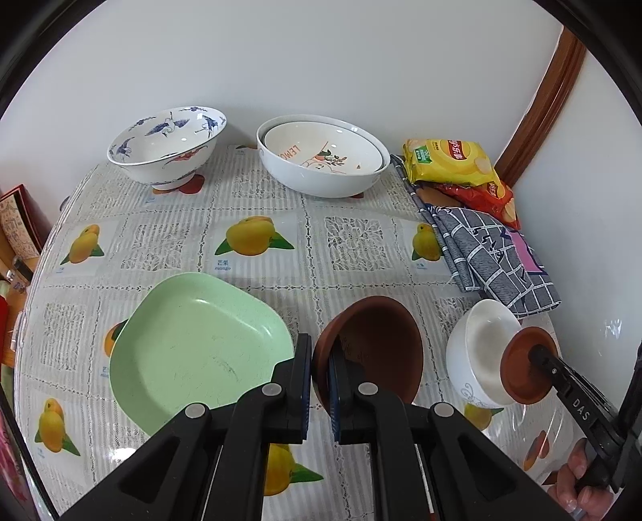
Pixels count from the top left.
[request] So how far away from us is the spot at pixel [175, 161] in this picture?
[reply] It's roughly 23.3 centimetres from the lens.
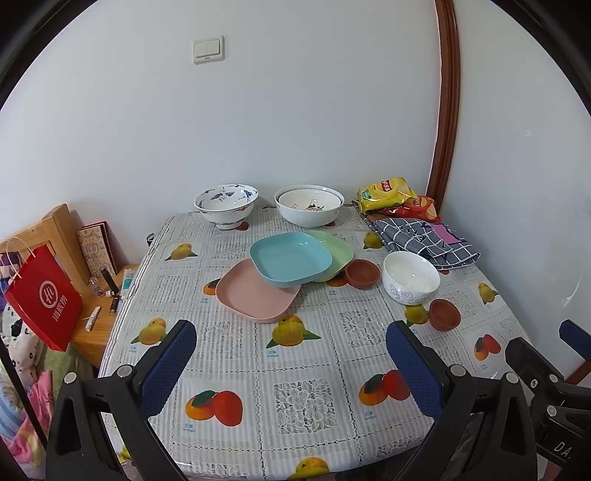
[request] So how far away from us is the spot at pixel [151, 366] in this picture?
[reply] It's roughly 6.9 centimetres from the lens.
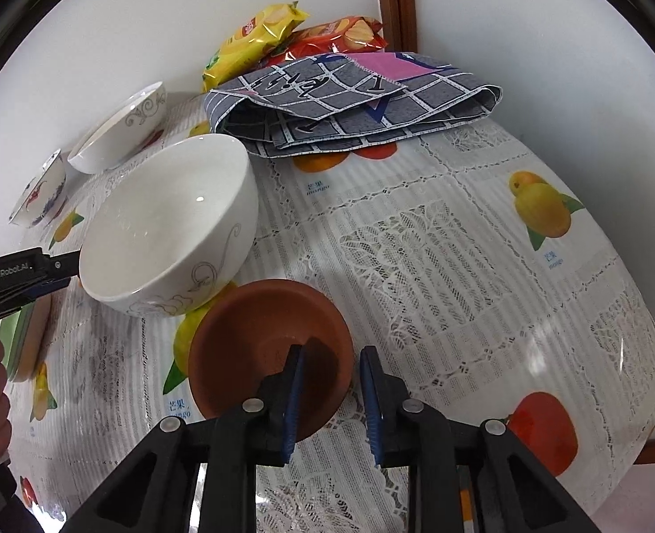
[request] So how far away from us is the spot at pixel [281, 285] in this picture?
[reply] It's roughly 11.8 centimetres from the lens.
